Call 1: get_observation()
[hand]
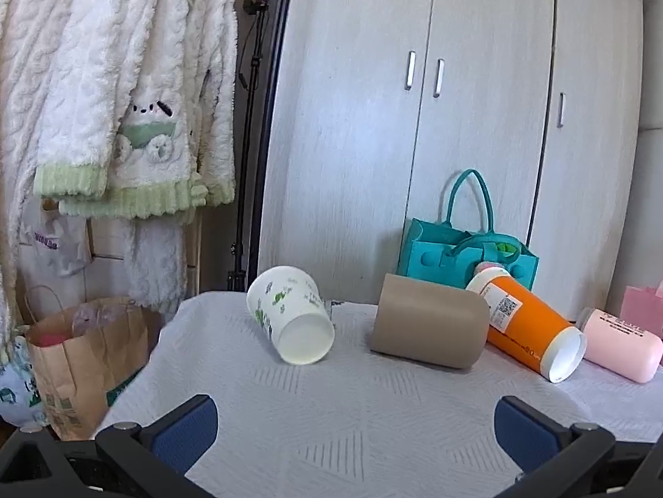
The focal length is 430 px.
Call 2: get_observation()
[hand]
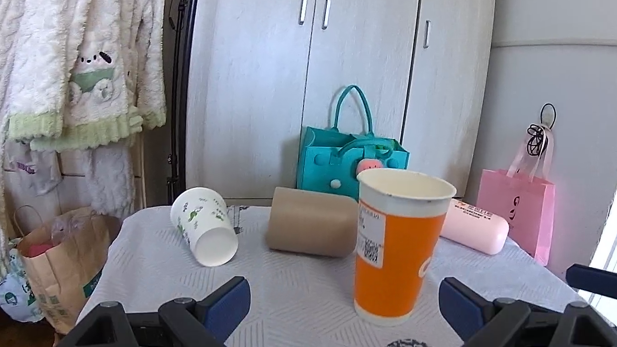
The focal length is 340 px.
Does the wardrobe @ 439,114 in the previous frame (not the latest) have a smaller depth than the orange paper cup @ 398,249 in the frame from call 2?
Nope.

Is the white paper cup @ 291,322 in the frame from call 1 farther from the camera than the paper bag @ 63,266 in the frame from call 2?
Nope.

